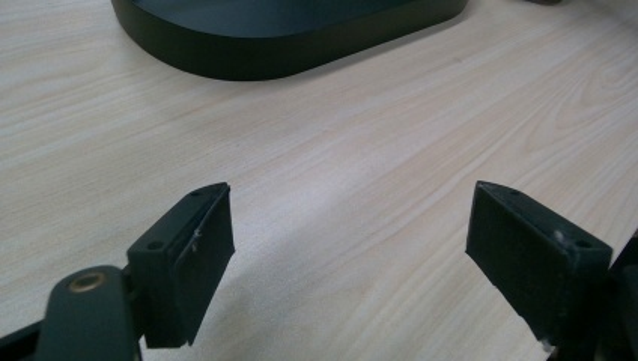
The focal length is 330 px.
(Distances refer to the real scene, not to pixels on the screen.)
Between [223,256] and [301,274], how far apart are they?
5.5 cm

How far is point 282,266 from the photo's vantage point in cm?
13.9

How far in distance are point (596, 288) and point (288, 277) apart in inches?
4.00

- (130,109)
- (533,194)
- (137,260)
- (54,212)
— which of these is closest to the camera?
(137,260)

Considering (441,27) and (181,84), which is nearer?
(181,84)

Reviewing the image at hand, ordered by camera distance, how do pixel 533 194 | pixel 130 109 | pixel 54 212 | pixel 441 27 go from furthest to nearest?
pixel 441 27, pixel 533 194, pixel 130 109, pixel 54 212

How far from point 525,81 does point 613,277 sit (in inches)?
8.65

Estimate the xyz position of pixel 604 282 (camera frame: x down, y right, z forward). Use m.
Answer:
(0.020, 0.055, 0.063)

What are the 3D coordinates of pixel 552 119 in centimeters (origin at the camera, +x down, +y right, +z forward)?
(-4.2, 16.0, 22.2)

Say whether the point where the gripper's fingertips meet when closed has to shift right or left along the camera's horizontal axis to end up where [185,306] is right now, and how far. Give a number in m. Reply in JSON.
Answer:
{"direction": "left", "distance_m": 0.038}

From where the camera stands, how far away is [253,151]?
0.539ft

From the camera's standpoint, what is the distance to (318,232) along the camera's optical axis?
0.15m

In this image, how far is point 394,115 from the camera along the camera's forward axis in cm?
19.6

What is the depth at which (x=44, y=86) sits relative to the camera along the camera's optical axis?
159 millimetres

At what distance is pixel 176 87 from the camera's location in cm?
17.4

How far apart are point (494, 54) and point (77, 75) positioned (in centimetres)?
27.2

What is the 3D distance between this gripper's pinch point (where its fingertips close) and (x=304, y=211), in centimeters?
4.4

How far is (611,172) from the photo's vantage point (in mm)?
207

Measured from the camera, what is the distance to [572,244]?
0.06 m

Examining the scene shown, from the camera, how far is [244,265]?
0.446 feet

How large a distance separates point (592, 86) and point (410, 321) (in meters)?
0.25

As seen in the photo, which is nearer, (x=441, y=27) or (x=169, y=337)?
(x=169, y=337)

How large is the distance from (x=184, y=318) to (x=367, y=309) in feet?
0.29

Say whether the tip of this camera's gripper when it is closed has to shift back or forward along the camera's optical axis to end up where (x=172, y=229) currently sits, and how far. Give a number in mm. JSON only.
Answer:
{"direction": "back", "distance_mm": 42}

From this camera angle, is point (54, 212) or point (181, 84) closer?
point (54, 212)

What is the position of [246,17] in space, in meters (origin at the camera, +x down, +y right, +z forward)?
(-0.085, -0.038, 0.170)

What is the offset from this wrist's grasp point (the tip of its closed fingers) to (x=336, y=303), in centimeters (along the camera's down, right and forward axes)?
(4.3, -0.3, 2.2)
